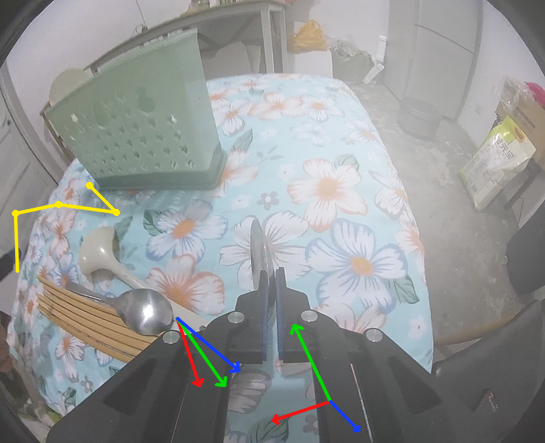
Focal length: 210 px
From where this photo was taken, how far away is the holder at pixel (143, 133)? Maybe 0.143 m.
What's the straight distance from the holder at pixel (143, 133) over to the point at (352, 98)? roughly 0.303 m
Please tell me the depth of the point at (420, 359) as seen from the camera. It's roughly 0.097 m from the lens.
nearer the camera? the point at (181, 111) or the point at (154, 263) The point at (181, 111) is closer to the camera.
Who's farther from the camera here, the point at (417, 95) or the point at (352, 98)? The point at (417, 95) lies farther out.
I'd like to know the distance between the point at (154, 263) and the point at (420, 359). Close to 0.219 m.
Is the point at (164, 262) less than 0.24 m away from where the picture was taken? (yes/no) Yes.
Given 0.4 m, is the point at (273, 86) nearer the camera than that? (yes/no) Yes.
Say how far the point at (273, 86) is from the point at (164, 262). They're about 0.291 m apart.
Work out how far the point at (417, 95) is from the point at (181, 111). 1.897 m or so.
